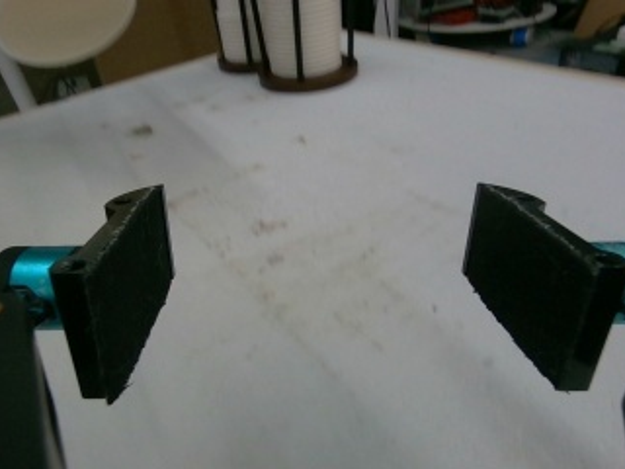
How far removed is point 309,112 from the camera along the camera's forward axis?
381 mm

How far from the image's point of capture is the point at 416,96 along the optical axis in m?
0.39

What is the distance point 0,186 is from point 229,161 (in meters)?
0.19

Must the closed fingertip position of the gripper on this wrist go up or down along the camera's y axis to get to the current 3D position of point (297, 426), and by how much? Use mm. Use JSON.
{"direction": "down", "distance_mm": 63}

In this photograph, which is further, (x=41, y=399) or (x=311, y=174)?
(x=311, y=174)

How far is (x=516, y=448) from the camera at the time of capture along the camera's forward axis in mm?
142

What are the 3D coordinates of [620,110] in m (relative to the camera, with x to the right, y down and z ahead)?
(0.228, -0.092, 0.329)

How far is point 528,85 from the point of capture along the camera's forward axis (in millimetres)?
384

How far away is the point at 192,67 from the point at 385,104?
0.29 m

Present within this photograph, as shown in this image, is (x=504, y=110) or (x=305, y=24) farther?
(x=305, y=24)

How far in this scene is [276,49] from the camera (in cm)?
42.5

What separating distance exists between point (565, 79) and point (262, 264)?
337 mm

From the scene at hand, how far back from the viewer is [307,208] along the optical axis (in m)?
0.26

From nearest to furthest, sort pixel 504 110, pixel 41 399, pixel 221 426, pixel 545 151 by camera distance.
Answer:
pixel 41 399 → pixel 221 426 → pixel 545 151 → pixel 504 110

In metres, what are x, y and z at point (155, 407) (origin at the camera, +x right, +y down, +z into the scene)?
(-0.061, 0.067, 0.161)

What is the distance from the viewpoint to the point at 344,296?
201mm

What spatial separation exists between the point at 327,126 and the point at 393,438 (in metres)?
0.26

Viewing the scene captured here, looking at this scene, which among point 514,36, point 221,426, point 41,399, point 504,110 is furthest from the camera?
point 514,36

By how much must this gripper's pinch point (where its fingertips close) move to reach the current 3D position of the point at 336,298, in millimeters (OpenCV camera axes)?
(10, 23, 87)

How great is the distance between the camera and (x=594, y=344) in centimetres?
7.6

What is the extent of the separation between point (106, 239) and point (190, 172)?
0.24 metres

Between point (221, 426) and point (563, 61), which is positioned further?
point (563, 61)

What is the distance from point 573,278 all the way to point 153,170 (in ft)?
0.99

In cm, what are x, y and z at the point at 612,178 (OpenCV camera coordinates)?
(17.5, -3.3, 25.9)

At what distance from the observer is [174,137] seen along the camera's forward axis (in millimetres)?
365

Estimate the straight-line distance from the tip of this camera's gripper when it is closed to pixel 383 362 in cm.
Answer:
7.8

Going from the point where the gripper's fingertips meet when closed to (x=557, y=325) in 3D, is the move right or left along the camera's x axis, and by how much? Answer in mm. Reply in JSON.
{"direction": "right", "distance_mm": 44}
